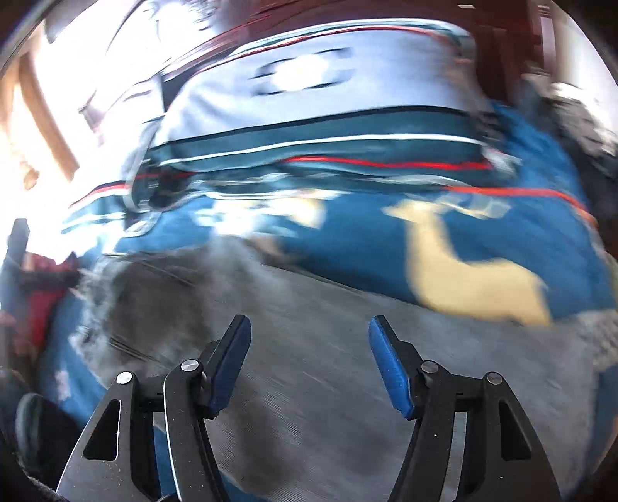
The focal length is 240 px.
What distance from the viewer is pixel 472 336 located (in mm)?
150

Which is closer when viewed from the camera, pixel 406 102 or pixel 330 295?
pixel 330 295

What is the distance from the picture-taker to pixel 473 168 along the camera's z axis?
23.9cm

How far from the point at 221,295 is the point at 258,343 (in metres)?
0.07

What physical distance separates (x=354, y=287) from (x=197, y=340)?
0.16 m

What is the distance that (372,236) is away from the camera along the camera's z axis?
9.47 inches

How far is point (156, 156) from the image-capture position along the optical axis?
400mm

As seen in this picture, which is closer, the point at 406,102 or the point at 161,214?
the point at 406,102

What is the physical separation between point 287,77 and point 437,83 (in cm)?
25.0

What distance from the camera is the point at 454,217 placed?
222 mm

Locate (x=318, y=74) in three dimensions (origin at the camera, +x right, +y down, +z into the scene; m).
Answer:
(0.018, -0.301, 0.306)

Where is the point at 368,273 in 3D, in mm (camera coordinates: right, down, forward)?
(58, 16, 220)

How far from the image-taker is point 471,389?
0.06m

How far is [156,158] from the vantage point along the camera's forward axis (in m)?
0.40

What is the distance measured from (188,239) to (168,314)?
134 mm

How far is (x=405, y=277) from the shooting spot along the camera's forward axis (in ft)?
0.67

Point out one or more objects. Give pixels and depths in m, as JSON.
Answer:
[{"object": "grey denim pants", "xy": [328, 366], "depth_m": 0.173}]

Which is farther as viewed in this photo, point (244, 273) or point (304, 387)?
point (244, 273)
